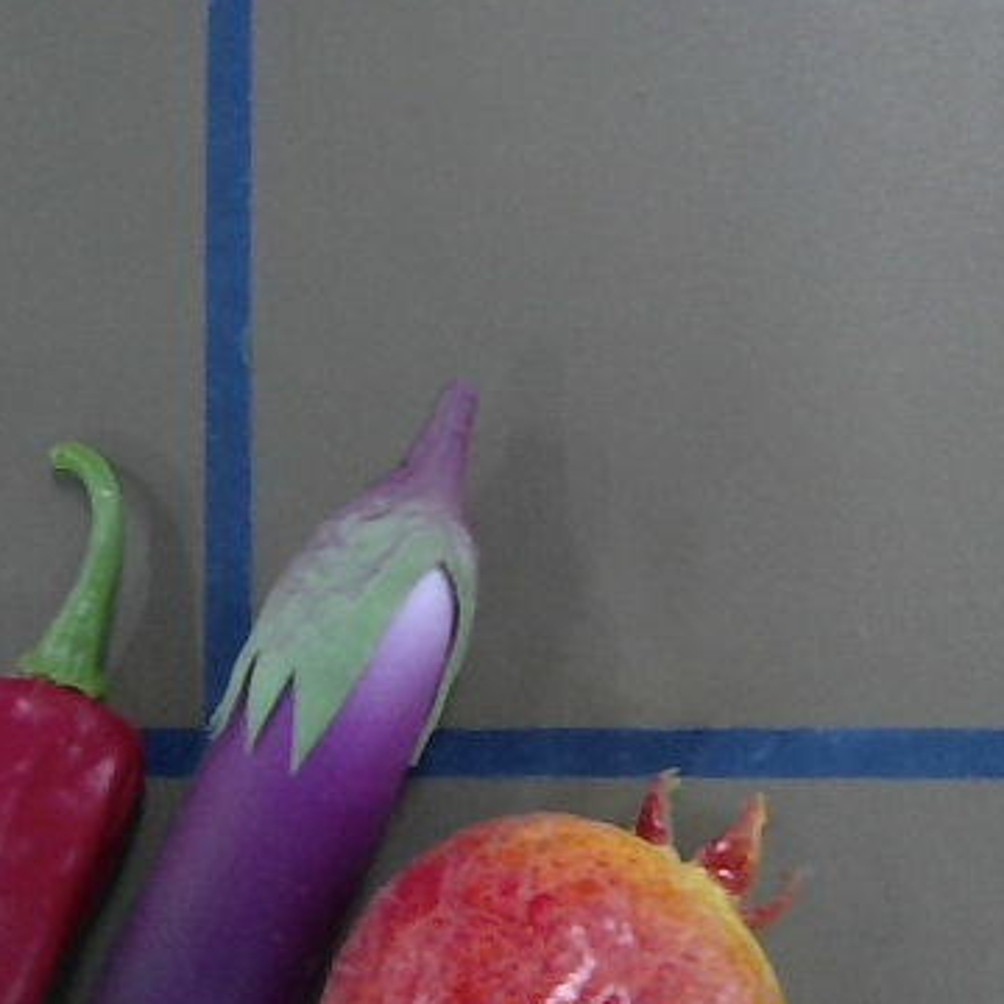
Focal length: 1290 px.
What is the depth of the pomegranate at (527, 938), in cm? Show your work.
Real span ~ 6.1 cm
Opposite edges: (350, 938), (754, 938)
Span in pixels = 754 - 350 = 404 px
Depth = focal length * real span / span in pixels = 1290 * 6.1 / 404 = 19.5 cm
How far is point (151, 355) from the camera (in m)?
0.276
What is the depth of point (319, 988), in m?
0.237
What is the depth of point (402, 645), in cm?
23.5
